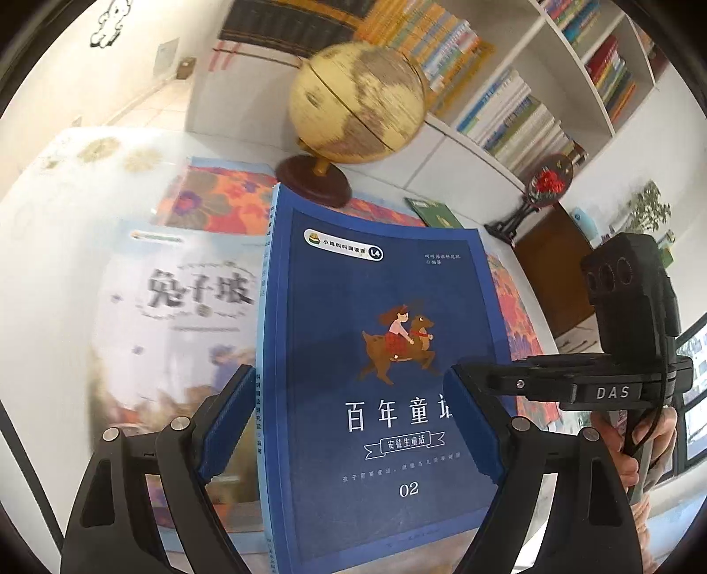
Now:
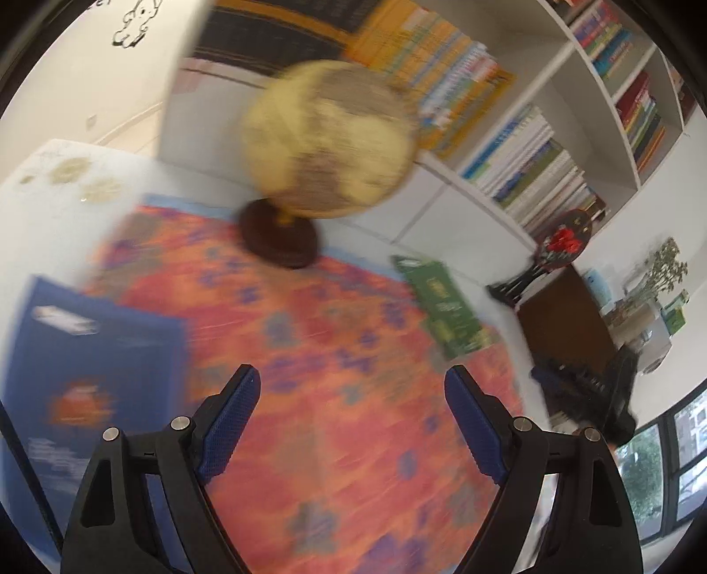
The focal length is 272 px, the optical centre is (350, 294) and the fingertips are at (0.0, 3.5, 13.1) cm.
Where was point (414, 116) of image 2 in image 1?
[420, 83]
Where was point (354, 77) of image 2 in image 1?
[381, 56]
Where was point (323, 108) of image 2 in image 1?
[365, 79]
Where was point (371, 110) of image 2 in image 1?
[397, 80]
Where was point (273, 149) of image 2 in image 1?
[329, 108]
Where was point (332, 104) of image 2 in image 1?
[370, 76]
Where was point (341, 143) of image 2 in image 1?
[381, 103]
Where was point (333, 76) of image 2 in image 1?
[367, 55]
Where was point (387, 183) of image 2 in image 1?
[410, 133]
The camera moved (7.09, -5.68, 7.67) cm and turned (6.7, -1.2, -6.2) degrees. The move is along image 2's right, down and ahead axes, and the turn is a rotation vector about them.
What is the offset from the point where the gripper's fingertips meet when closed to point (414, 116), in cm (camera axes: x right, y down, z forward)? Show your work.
Match in image 1: (420, 83)
Lens distortion: too large to triangulate
Depth by eye ~ 24.8 cm
Right of the camera ~ 7.1 cm
Down from the camera ~ -19.7 cm
Offset = (right, down, depth) - fingertips = (7.1, -19.7, 24.8) - (0.0, 3.5, 13.1) = (7.1, -23.2, 11.7) cm
Between the fingers? no
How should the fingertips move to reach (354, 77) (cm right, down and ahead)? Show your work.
Match in image 1: (381, 56)
Lens distortion: too large to triangulate
Depth by eye ~ 19.0 cm
Right of the camera ~ 0.3 cm
Down from the camera ~ -19.8 cm
Offset = (right, down, depth) - fingertips = (0.3, -19.8, 19.0) - (0.0, 3.5, 13.1) = (0.3, -23.3, 5.9) cm
Between the fingers? no
